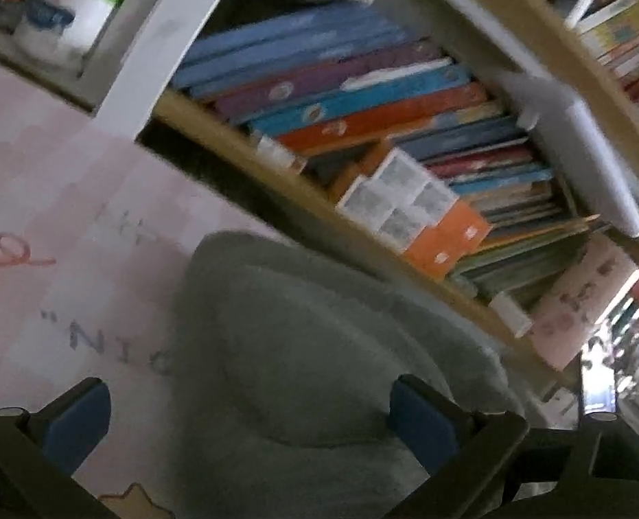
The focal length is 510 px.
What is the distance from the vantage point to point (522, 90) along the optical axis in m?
0.48

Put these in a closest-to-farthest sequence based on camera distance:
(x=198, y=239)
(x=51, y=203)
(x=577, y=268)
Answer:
(x=51, y=203) → (x=198, y=239) → (x=577, y=268)

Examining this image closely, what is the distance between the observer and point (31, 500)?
0.198ft

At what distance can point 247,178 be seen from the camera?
51.2 centimetres

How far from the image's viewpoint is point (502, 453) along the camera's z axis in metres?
0.08

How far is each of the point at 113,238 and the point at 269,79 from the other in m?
0.28

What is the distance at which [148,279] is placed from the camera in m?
0.26

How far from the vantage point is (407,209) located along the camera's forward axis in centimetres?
49.7

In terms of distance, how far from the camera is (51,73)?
1.395 ft

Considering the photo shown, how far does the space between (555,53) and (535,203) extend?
19.1 cm

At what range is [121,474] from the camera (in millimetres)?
146

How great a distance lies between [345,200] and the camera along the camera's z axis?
0.48 meters

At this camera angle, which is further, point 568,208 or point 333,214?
point 568,208

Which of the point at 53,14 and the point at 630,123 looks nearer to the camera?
the point at 53,14

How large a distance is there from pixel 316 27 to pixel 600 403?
23.48 inches

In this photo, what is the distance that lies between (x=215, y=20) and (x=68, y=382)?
16.61 inches

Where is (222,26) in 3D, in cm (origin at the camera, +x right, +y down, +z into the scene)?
(-9.2, -23.5, 47.3)

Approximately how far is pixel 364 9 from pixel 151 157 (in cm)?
26.1

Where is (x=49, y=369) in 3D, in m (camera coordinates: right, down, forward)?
(-0.095, 0.039, 0.161)

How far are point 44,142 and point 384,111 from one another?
0.34 meters

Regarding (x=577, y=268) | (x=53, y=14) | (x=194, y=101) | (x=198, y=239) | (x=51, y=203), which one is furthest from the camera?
(x=577, y=268)

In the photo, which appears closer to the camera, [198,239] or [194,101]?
[198,239]

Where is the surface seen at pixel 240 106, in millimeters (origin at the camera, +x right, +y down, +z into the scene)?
(-75, -150, 486)
